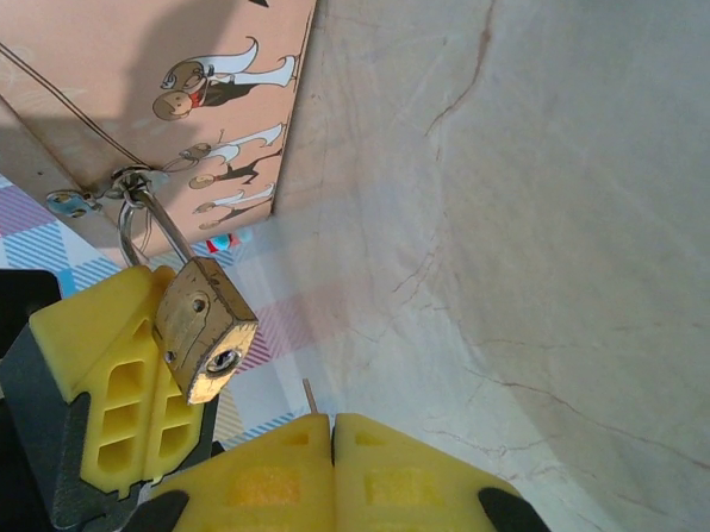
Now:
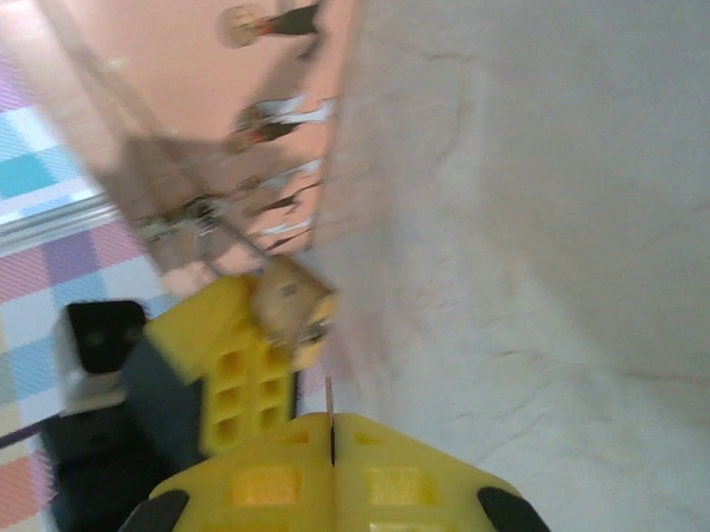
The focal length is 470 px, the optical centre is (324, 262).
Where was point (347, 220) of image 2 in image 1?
[313, 188]
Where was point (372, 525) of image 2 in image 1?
on the gripper
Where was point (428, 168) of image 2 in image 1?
[417, 132]
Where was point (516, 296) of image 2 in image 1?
[530, 320]
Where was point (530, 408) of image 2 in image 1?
[531, 455]
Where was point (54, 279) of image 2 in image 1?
[5, 230]
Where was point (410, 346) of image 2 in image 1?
[381, 343]
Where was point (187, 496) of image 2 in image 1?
on the gripper
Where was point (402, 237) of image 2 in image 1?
[377, 217]
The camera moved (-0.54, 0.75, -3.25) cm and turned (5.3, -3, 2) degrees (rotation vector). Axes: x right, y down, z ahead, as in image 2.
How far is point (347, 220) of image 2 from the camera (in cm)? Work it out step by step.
In image 1: (313, 188)
Lens distortion: small
Without the rotation = (313, 188) rotated by (-5.3, 3, -2) degrees = (336, 232)
Disparity in y = 232 − 220 = 12 px
Pixels from centre = 232 − 262 = -30 px
Depth = (focal length × move down − pixels from centre × move ahead) ÷ disparity = (470 × 0.75 − (-30) × (-3.25)) ÷ 12 = (352.5 − 97.5) ÷ 12 = 255 ÷ 12 = 21.2 cm
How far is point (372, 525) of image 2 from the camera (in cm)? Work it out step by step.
In image 1: it moves with the camera, so can't triangulate
Depth ≈ 5.7 cm
